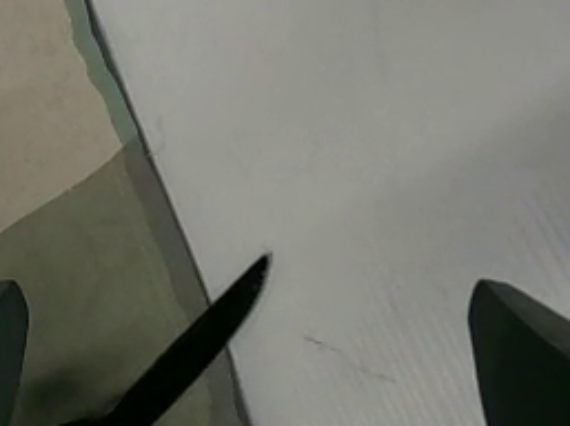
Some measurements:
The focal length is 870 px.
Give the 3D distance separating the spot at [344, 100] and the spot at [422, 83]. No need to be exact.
3 cm
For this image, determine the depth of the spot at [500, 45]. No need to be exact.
29 cm
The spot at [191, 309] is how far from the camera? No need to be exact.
37 cm
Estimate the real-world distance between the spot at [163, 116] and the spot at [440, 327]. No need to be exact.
15 cm
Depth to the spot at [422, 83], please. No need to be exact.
31 cm
